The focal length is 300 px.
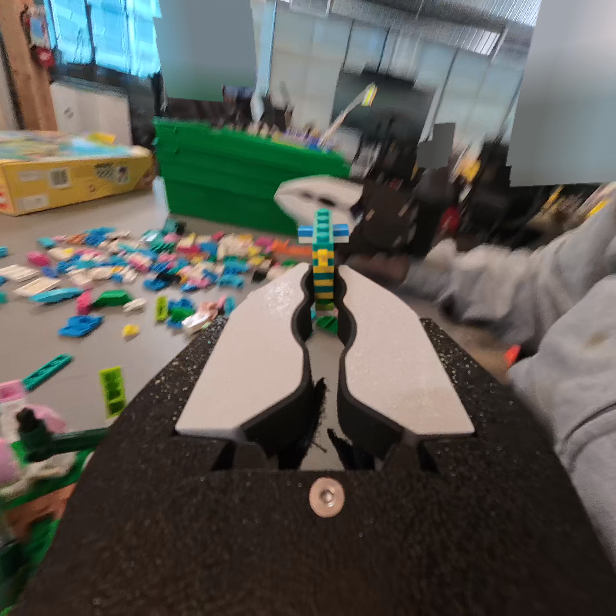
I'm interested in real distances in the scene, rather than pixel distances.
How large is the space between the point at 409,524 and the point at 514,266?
15.49 inches

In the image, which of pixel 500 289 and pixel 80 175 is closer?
pixel 500 289

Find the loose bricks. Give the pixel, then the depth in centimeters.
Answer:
[153, 265], 32.5 centimeters

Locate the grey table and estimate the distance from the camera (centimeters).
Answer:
[10,342], 21.4 centimeters

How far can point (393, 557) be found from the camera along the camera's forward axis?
4.5 cm

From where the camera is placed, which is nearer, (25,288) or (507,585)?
(507,585)

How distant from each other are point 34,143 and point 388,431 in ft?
2.07

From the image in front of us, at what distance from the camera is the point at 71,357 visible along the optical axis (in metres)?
0.21

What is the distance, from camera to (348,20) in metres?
4.26

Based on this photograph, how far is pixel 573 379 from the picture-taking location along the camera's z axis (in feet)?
0.59

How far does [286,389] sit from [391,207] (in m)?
0.30

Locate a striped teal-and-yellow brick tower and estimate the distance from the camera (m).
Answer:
[323,273], 0.113 m

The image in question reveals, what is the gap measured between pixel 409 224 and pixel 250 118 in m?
3.37

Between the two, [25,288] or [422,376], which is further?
[25,288]

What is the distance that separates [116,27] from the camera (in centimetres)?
413.4

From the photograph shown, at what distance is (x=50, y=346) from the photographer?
0.711 feet

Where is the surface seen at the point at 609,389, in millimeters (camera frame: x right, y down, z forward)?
(159, 42, 150)

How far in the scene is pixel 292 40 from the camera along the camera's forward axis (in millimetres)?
4497

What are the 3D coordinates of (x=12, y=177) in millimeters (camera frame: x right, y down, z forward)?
(-341, -153, 358)

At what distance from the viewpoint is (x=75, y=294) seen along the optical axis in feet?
0.87
